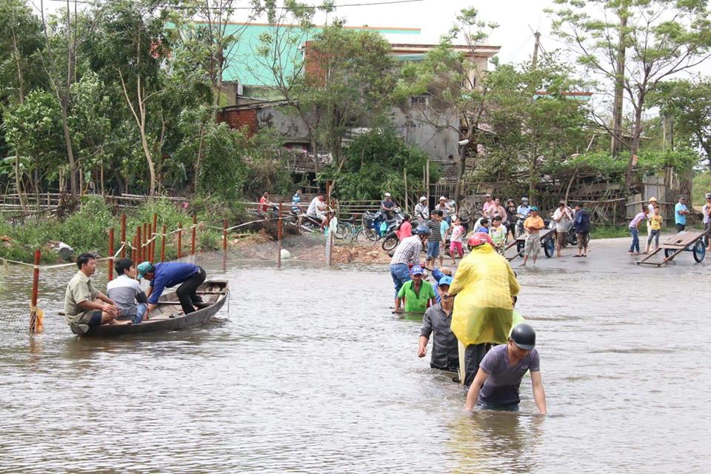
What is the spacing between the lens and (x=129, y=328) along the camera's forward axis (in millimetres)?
13211

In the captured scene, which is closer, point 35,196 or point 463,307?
point 463,307

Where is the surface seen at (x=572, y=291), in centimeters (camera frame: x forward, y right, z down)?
(2011, 457, 115)

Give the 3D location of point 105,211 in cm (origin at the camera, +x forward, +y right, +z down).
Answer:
(2739, -716, -73)

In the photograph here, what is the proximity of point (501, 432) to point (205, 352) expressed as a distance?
533 cm

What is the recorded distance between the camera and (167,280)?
572 inches

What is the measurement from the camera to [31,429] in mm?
8281

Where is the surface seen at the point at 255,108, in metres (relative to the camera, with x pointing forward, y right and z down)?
(40.94, -4.30, -5.50)

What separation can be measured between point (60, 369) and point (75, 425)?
2792 millimetres

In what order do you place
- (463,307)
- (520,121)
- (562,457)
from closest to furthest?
(562,457) → (463,307) → (520,121)

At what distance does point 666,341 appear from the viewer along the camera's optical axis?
13602 millimetres

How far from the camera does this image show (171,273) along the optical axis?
47.6 feet

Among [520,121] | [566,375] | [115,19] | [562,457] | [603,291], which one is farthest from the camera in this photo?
[520,121]

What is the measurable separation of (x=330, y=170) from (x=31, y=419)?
3086cm

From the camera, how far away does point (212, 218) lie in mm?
30406

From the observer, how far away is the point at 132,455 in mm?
7465

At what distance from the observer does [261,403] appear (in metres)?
9.49

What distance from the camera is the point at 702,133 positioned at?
132 ft

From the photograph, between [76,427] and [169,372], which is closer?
[76,427]

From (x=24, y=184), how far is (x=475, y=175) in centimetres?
1711

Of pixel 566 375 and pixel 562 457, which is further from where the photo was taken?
pixel 566 375

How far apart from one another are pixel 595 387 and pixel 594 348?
263 cm

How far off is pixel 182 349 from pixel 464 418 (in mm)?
5157
